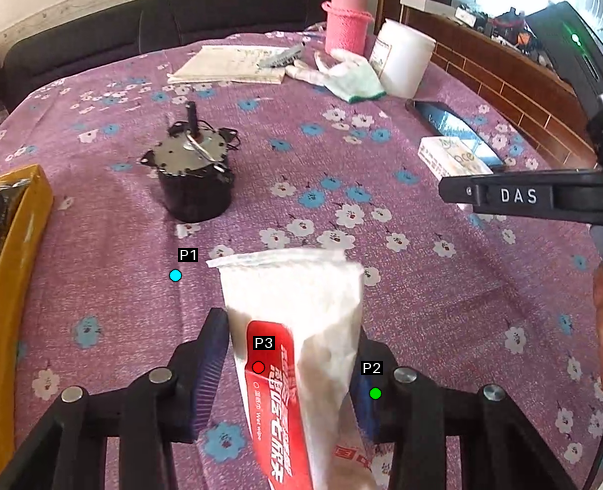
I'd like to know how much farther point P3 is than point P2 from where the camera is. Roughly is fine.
1 in
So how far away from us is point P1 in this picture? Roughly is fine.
8 in
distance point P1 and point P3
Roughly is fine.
5 in
